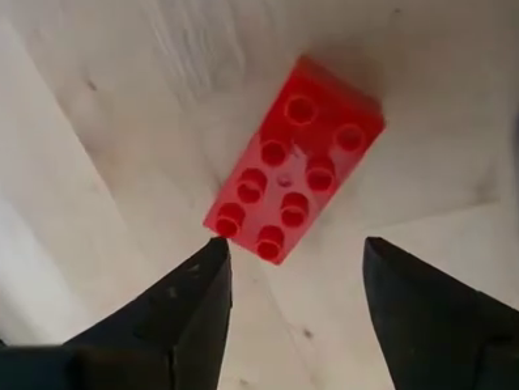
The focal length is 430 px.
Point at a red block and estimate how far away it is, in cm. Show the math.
Location: (293, 160)
Edges: (251, 139), (337, 190)
Apparent span = √((337 − 251)² + (190 − 139)²) = 100 px
Physical span ≈ 3.0 cm
Distance = focal length × physical span / apparent span = 430 × 3.0 / 100 = 12.9 cm
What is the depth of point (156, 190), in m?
0.164
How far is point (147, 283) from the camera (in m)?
0.189
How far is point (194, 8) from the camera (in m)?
0.129
